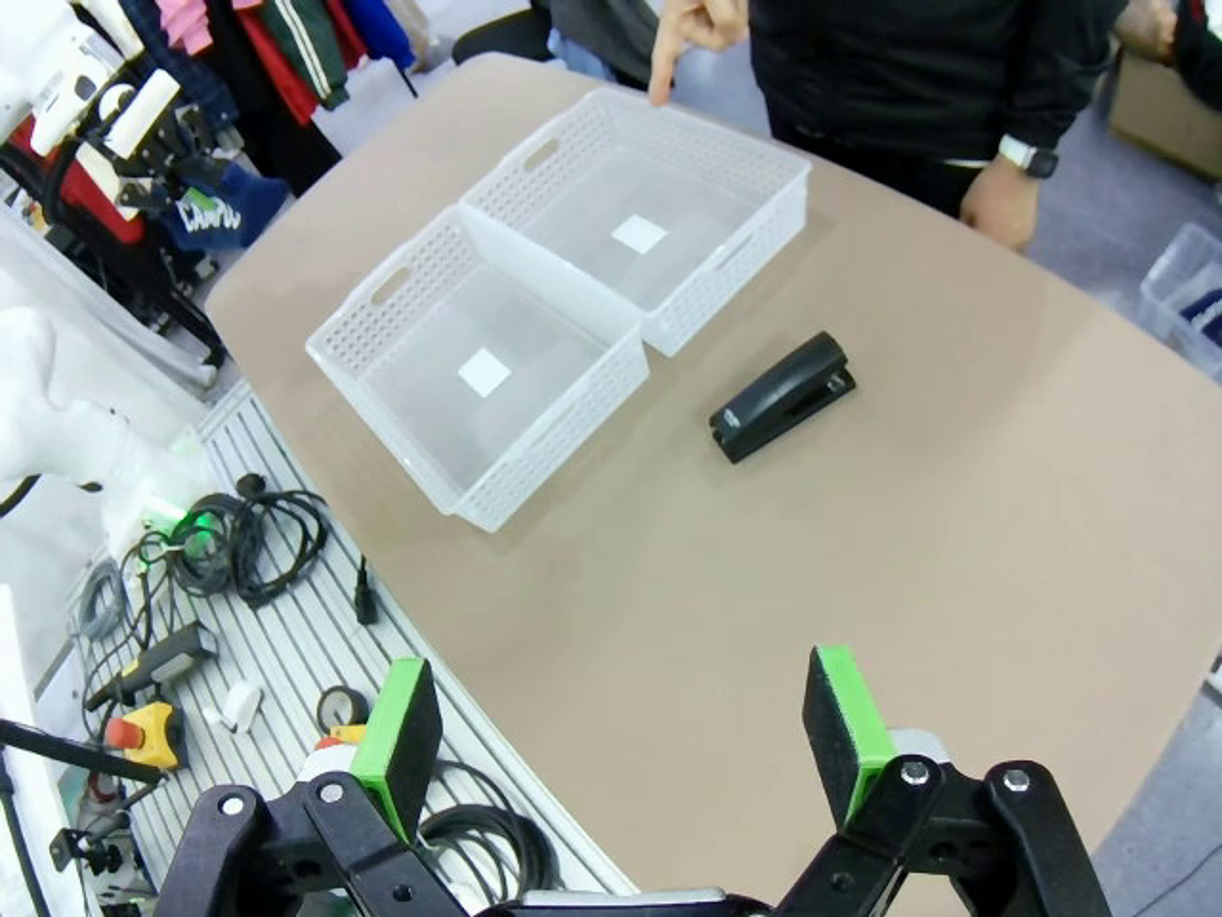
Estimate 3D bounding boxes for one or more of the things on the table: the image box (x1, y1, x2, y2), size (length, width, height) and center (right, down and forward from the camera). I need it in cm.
- black stapler: [708, 332, 855, 464]; [11.7, 3.3, 5.0]; [13.0, -4.2, 51.2] cm
- white plastic basket: [307, 206, 647, 531]; [35.1, 22.4, 7.3]; [-14.6, -11.2, 63.3] cm

